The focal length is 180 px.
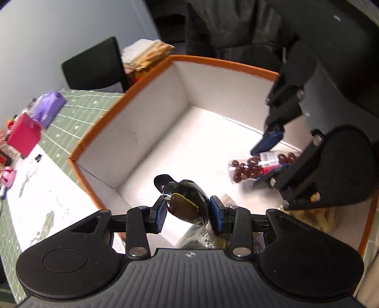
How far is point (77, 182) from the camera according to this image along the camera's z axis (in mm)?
318

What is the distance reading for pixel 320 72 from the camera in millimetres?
84

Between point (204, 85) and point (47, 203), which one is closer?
point (204, 85)

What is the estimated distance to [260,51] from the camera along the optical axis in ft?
1.541

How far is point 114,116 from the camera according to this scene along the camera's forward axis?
0.214 meters

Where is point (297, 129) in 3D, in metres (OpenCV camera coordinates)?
(0.138, -0.037, 0.196)

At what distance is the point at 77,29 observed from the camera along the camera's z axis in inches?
26.16

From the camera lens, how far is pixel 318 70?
85mm

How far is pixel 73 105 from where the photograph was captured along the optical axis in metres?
0.527

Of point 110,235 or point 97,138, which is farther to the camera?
point 97,138

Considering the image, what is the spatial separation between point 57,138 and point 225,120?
0.512 meters

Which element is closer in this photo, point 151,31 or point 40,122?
point 40,122

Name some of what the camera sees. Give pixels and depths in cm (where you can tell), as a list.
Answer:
- purple pack (47, 106): 50.7 cm
- shiny black snack packet (187, 201): 13.1 cm
- large box (99, 125): 20.3 cm
- pink box (22, 135)
- black jacket (237, 30): 43.9 cm
- black chair (95, 63): 54.0 cm

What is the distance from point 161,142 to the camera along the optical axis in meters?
0.299

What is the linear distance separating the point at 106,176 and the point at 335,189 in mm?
270

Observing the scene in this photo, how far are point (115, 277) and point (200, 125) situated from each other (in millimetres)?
271

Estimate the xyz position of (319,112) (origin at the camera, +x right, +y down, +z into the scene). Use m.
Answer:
(0.082, -0.029, 0.088)

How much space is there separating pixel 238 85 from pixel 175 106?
0.122 metres
